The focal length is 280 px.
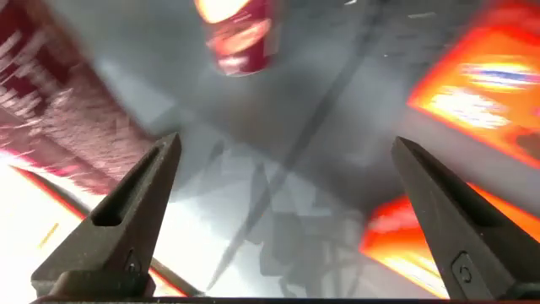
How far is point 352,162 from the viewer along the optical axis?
277mm

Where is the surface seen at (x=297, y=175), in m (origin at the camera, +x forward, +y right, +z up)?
(0.269, 0.027, -0.024)

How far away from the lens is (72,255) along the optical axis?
0.221ft

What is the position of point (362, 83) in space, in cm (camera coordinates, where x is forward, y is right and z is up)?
(31.5, 10.6, 7.6)

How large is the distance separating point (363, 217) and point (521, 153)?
163 mm

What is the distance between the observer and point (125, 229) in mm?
76

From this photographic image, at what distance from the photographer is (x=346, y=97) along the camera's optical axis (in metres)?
0.309

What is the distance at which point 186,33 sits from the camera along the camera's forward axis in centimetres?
32.9

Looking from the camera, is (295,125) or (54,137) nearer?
(54,137)

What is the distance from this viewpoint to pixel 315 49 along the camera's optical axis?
0.330 metres

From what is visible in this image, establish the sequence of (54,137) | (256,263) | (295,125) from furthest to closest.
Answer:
1. (295,125)
2. (256,263)
3. (54,137)

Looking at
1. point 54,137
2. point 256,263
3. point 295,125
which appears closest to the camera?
point 54,137

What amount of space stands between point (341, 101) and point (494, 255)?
0.253m

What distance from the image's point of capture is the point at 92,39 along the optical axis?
1.063ft

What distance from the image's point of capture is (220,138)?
281 mm

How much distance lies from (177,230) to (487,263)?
0.223 m

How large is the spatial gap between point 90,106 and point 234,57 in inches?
6.69

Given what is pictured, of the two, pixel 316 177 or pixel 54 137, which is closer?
pixel 54 137

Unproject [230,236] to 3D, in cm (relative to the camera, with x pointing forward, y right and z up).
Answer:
(24.1, -3.4, -7.6)

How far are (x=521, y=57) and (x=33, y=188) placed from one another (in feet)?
1.385

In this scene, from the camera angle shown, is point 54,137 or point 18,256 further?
point 18,256

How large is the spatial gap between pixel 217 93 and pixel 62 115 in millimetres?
189

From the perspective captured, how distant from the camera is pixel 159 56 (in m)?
0.315
